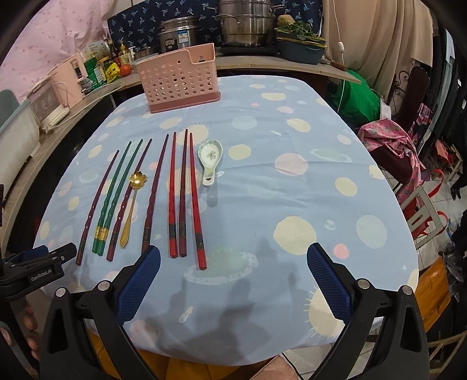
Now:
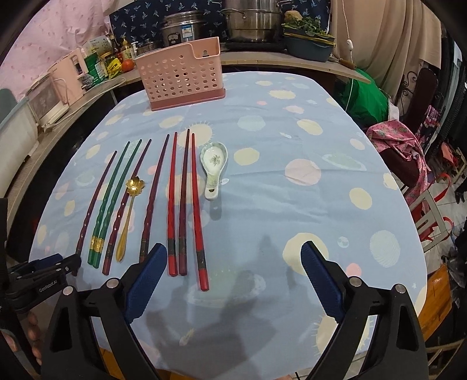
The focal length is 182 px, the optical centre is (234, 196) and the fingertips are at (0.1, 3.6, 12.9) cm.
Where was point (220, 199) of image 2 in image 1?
[216, 189]
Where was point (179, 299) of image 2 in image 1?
[179, 278]
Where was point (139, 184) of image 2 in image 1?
[141, 178]
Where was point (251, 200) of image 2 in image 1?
[244, 189]
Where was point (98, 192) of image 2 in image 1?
[102, 187]
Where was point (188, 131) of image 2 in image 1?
[186, 131]
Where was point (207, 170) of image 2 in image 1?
[204, 164]
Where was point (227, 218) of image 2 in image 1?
[223, 204]
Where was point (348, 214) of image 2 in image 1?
[334, 201]
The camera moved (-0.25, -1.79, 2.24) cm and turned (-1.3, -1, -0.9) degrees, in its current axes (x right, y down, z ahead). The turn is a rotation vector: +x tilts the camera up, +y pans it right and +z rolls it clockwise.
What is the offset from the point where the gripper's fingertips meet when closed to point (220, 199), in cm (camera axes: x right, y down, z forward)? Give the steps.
In image 1: (216, 189)
Lens distortion: small
Without the rotation = (216, 189) rotated by (1.3, 1, 0.9) degrees = (219, 185)
Parallax in y = 185 - 199 = -14 px
Pixels from centre = 185 - 196 = -11 px
Depth = (focal length * move down - pixels from centre * move ahead) / parallax = (182 * (-1.79) - (-11) * 2.24) / (-14) = (-325.78 - (-24.64)) / (-14) = -301.14 / (-14) = 21.5 cm
Right of the camera ≈ -1.8 cm
Down from the camera ≈ 0.4 cm
Offset = (right, down, depth) - fingertips = (-1.8, 0.4, 21.5) - (0.1, 3.6, 12.9) = (-1.9, -3.2, 8.6) cm
Between the fingers? no
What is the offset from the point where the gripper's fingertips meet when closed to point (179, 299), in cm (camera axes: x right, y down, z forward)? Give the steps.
In image 1: (179, 278)
Lens distortion: too large to triangulate
Estimated depth ≈ 14.5 cm
Right of the camera ≈ -5.2 cm
Down from the camera ≈ 9.7 cm
Offset = (right, down, depth) - fingertips = (-5.2, 9.7, 14.5) - (0.1, 3.6, 12.9) = (-5.3, 6.1, 1.6) cm
Between the fingers? no
